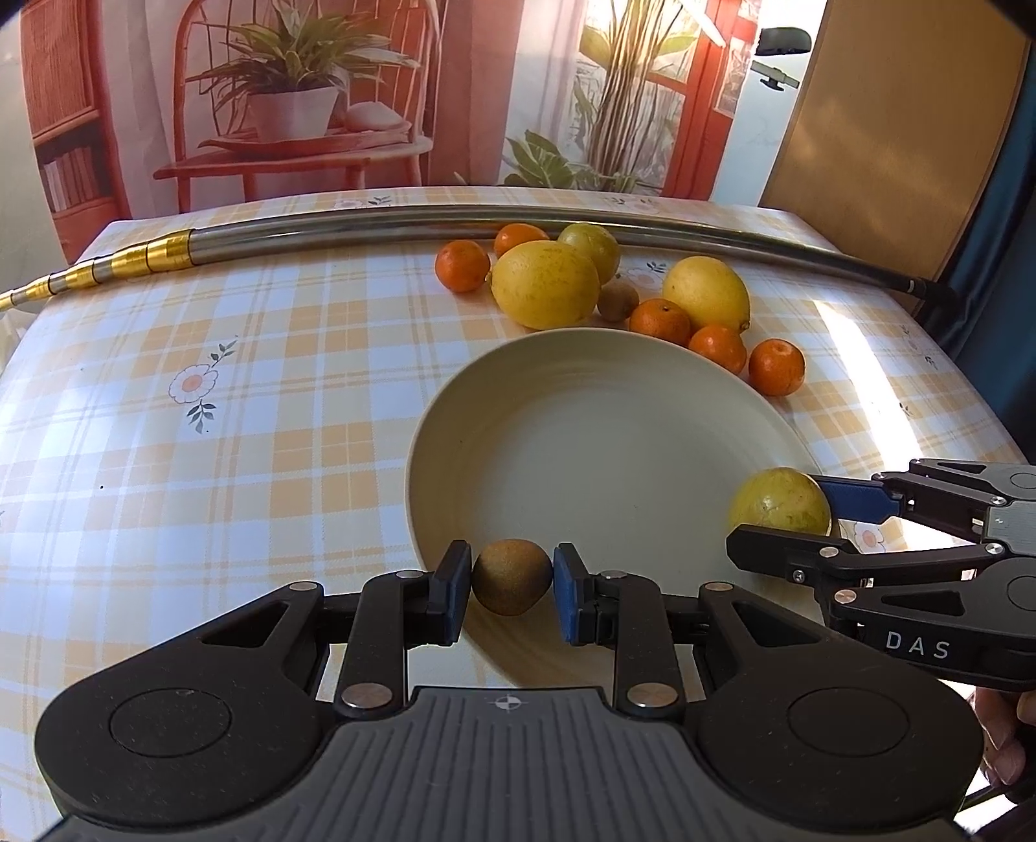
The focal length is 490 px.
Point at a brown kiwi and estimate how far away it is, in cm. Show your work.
Position in the image: (511, 576)
Endpoints: (512, 539), (512, 616)
Span in the image = 616 - 539 = 77 px
Physical span ≈ 2.4 cm
Depth = focal length × physical span / span in the image = 490 × 2.4 / 77 = 15.3 cm
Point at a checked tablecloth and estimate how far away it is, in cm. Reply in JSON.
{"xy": [258, 402], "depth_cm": 22.8}
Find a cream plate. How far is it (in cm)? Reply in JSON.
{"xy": [601, 440], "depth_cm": 23.2}
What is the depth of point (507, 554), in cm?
14.4
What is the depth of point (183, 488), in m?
0.189
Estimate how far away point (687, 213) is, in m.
0.479
